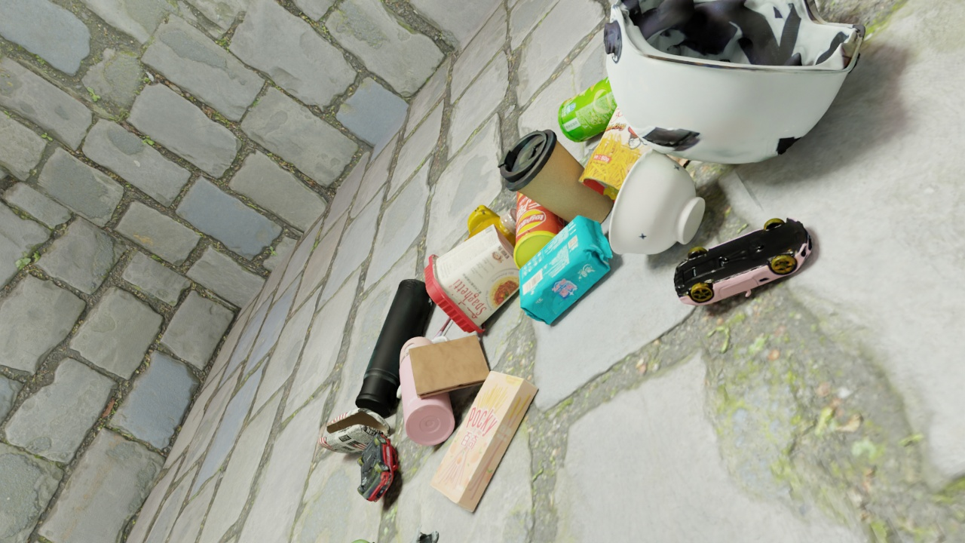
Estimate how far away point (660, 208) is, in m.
0.681
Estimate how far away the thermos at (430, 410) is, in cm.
97.9
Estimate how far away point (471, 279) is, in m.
0.940
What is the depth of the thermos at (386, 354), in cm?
117.7
